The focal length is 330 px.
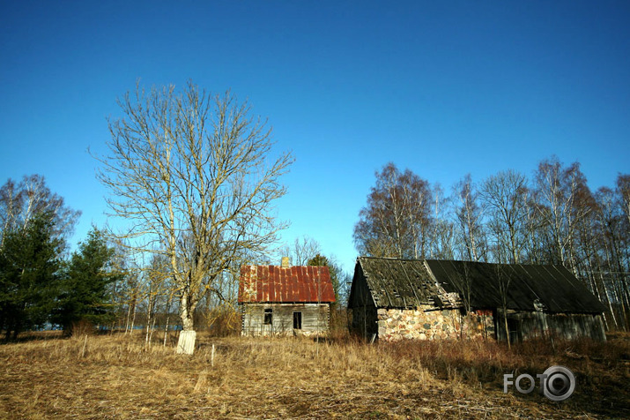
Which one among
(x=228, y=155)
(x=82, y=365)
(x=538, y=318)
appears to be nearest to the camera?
(x=82, y=365)

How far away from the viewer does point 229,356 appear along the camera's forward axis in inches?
467

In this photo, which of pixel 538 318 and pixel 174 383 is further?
pixel 538 318

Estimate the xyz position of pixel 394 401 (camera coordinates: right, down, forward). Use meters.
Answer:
(1.64, 3.94, 6.77)

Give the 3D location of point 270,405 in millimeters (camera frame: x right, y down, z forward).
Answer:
(-884, 3838, 6438)

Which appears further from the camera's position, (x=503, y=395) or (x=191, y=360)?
(x=191, y=360)

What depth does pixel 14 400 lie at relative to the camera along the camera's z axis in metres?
6.34

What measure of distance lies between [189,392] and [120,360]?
5.23m

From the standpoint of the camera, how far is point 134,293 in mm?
11375

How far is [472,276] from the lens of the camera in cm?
1788

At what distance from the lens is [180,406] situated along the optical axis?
6238 mm

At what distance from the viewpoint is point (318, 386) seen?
7.96 m

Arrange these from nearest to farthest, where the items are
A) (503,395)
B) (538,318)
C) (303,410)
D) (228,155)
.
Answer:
1. (303,410)
2. (503,395)
3. (228,155)
4. (538,318)

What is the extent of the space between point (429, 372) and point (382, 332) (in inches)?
216

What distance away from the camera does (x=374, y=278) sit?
664 inches

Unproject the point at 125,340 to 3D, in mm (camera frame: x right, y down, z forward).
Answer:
(-10976, 7530, 18969)

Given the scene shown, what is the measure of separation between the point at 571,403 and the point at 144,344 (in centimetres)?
1563

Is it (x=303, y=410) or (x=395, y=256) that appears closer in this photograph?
(x=303, y=410)

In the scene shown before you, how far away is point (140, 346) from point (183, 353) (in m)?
3.89

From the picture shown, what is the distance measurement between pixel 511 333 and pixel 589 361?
483cm

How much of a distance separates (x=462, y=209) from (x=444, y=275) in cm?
871

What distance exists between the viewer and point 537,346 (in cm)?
1378

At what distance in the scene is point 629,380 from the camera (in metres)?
8.81
